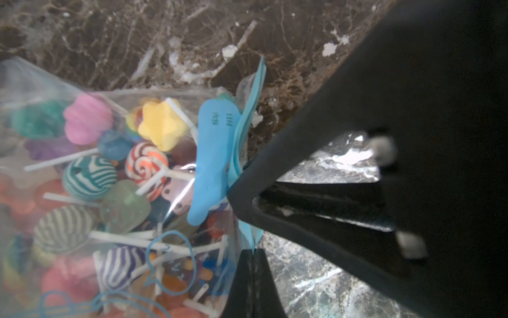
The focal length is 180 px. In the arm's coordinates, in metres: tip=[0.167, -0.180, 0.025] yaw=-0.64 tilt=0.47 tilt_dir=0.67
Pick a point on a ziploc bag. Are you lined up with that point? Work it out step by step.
Ziploc bag: pixel (113, 166)
Going straight down, the gripper lands at: (247, 243)
Error right in the picture ≈ -0.065 m
Error up in the picture ≈ 0.047 m
Picture right, in the arm's axes = (cos(yaw), sin(yaw)) = (cos(-0.64), sin(-0.64)) = (0.802, -0.597)
Picture up, in the arm's axes = (-sin(yaw), cos(yaw)) = (0.597, 0.802)
Move = error right × picture right + error up × picture up = -0.065 × (0.802, -0.597) + 0.047 × (0.597, 0.802) = (-0.024, 0.076) m
New position = tip + move = (0.167, -0.180) + (-0.024, 0.076) = (0.143, -0.104) m
Length of the move = √((-0.024)² + 0.076²) = 0.080 m
Lined up (within 0.02 m)? 0.080 ≥ 0.02, so no
